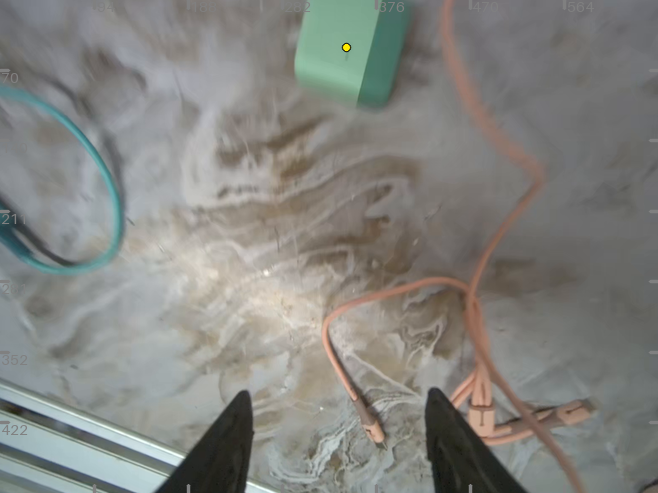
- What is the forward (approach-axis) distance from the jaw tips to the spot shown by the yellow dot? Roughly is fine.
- About 3 inches.
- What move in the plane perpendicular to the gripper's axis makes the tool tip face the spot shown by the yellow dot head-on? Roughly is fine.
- Right by 0 inches, then up by 4 inches.
